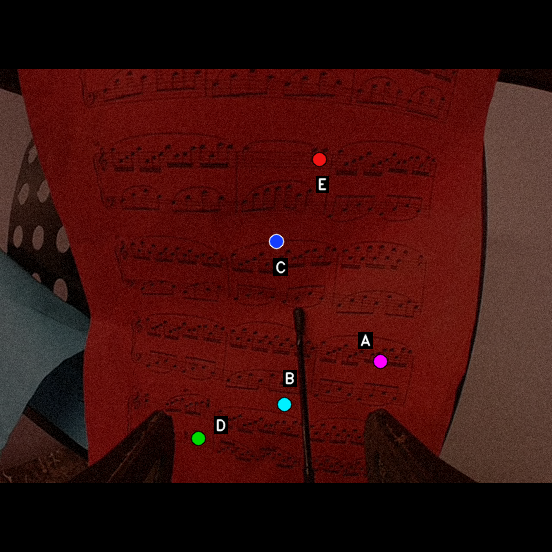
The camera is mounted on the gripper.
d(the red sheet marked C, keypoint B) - 83 mm
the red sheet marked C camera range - 133 mm
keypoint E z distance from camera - 114 mm
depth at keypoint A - 131 mm
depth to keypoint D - 147 mm
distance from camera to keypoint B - 143 mm
